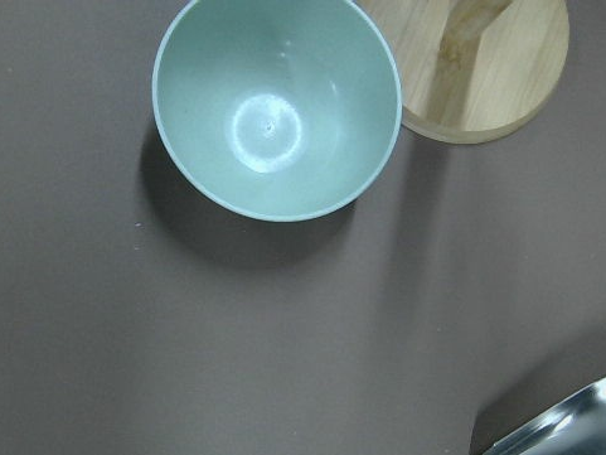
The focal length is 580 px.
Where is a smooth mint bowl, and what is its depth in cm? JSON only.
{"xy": [277, 93], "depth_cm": 36.2}
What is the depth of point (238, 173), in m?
0.35
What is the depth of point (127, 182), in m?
0.35
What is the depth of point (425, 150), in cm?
38.1
